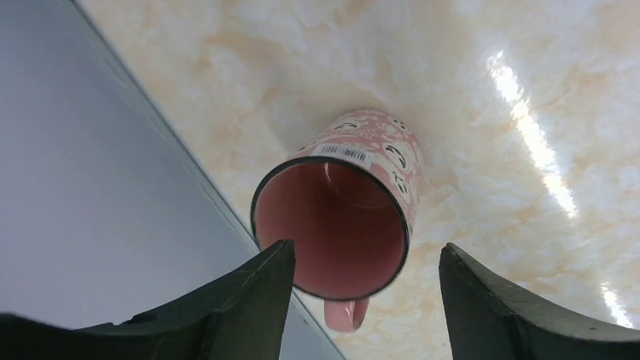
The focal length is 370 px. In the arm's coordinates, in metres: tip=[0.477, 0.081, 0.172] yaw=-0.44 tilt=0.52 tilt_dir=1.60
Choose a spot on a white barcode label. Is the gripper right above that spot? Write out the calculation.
White barcode label: pixel (338, 151)
Spot straight below the gripper: (412, 153)
Error right in the image ≈ -0.023 m
Error up in the image ≈ 0.029 m
Image right, in the arm's axes = (cos(yaw), sin(yaw)) = (cos(-0.44), sin(-0.44)) = (0.905, -0.426)
Image up, in the arm's axes = (-sin(yaw), cos(yaw)) = (0.426, 0.905)
Move = error right × image right + error up × image up = -0.023 × (0.905, -0.426) + 0.029 × (0.426, 0.905) = (-0.008, 0.036) m
New position = tip + move = (0.477, 0.081) + (-0.008, 0.036) = (0.469, 0.117) m
Length of the move = √((-0.008)² + 0.036²) = 0.037 m
Lined up (within 0.02 m)? 0.037 ≥ 0.02, so no
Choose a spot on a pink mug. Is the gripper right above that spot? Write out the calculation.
Pink mug: pixel (335, 200)
Spot straight below the gripper: (412, 153)
Error right in the image ≈ -0.059 m
Error up in the image ≈ -0.040 m
Image right, in the arm's axes = (cos(yaw), sin(yaw)) = (cos(-0.44), sin(-0.44)) = (0.905, -0.426)
Image up, in the arm's axes = (-sin(yaw), cos(yaw)) = (0.426, 0.905)
Move = error right × image right + error up × image up = -0.059 × (0.905, -0.426) + (-0.040) × (0.426, 0.905) = (-0.070, -0.011) m
New position = tip + move = (0.477, 0.081) + (-0.070, -0.011) = (0.407, 0.070) m
Length of the move = √((-0.070)² + (-0.011)²) = 0.071 m
Lined up (within 0.02 m)? 0.071 ≥ 0.02, so no
